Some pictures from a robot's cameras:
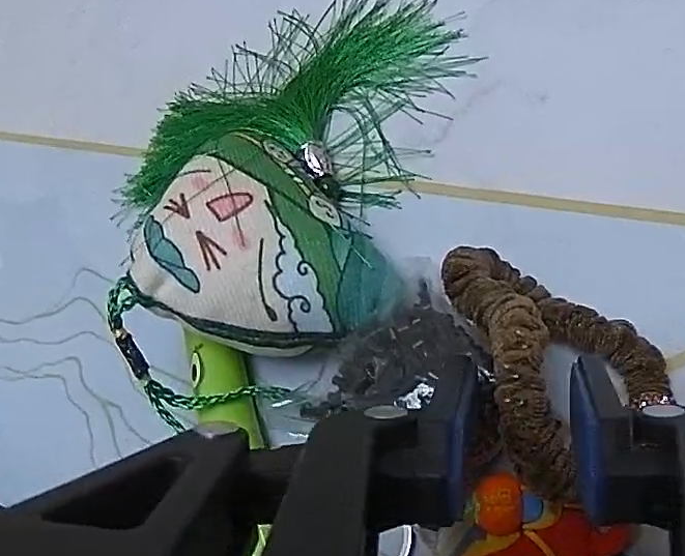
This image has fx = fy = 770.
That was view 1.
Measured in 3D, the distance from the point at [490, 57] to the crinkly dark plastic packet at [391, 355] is 11 cm.
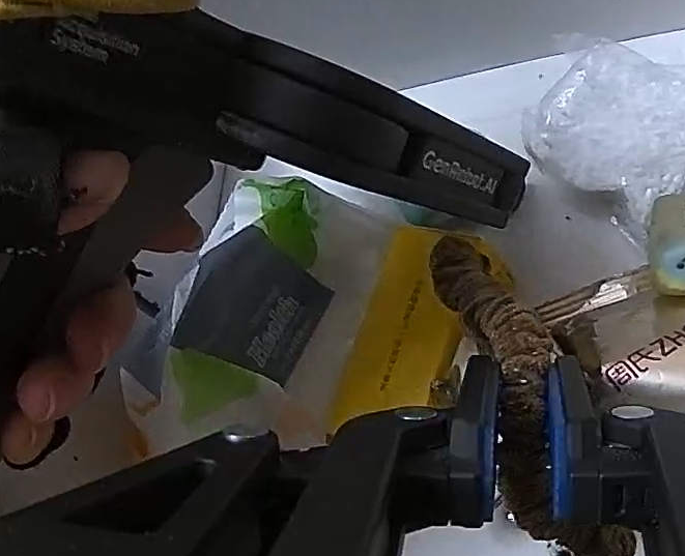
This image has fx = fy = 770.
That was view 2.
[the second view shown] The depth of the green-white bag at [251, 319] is 24 cm.
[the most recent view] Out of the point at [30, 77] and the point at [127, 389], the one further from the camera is the point at [127, 389].
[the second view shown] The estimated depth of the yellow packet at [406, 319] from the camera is 23 cm.
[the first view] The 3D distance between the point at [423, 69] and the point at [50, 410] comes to 18 cm.
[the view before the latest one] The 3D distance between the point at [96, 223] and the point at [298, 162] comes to 10 cm.
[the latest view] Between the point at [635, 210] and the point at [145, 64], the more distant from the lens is the point at [635, 210].
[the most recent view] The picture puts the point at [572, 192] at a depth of 25 cm.
